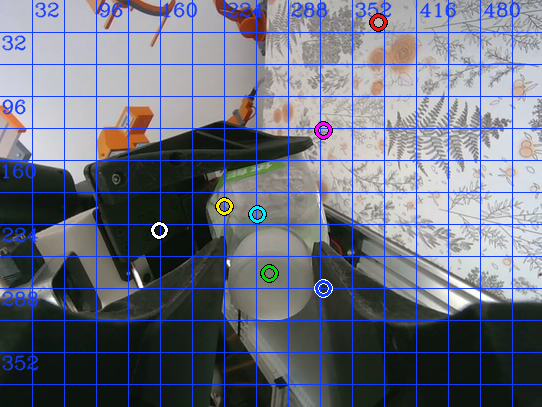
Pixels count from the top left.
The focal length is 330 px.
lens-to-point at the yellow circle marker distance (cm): 16.9
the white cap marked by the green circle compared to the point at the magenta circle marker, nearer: white cap marked by the green circle
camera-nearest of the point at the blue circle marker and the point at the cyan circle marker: point at the blue circle marker
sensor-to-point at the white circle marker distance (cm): 21.1
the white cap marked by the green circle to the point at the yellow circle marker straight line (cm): 5.3
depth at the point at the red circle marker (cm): 45.6
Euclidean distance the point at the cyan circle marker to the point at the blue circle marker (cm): 6.4
